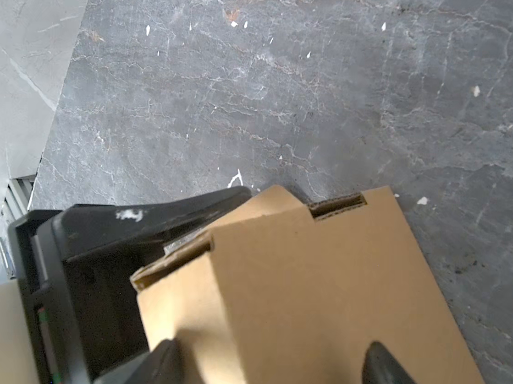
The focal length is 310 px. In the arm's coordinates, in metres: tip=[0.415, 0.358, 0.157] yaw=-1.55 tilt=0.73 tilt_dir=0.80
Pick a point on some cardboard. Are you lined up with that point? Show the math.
Cardboard: at (296, 282)
Where the gripper would land if lowered vertically: (269, 355)
Offset right in the picture ≈ 0.004 m
Offset up in the picture ≈ 0.019 m
Picture right, in the arm's axes = (cos(yaw), sin(yaw)) = (cos(-1.55), sin(-1.55)) = (0.021, -1.000)
Picture up, in the arm's axes = (-sin(yaw), cos(yaw)) = (1.000, 0.021)
Move = offset right × picture right + offset up × picture up = 0.004 × (0.021, -1.000) + 0.019 × (1.000, 0.021) = (0.019, -0.004) m
Target = tip + move = (0.415, 0.358) + (0.019, -0.004) = (0.434, 0.354) m
Length of the move = √(0.019² + (-0.004)²) = 0.019 m
Lined up (within 0.02 m)? 0.019 < 0.02, so yes
